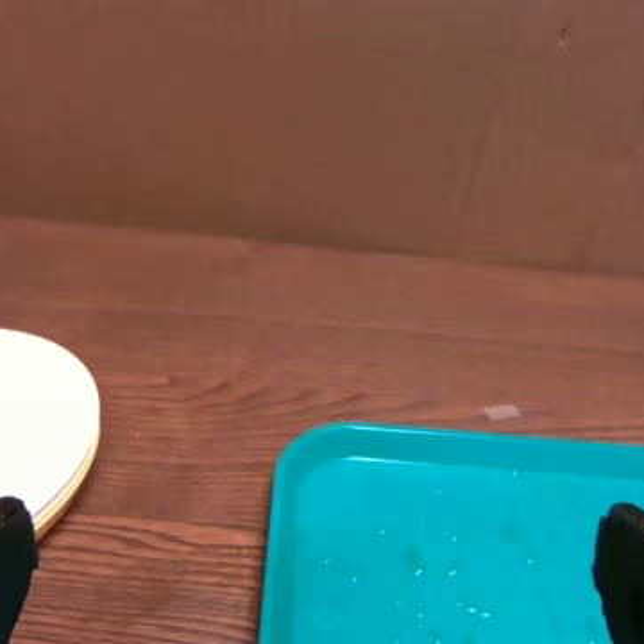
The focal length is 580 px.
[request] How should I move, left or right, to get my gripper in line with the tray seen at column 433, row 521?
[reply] right
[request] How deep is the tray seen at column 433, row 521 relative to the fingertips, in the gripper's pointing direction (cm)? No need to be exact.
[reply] 16
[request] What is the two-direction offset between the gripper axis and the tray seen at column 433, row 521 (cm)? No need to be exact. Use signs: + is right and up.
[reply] 6, -16
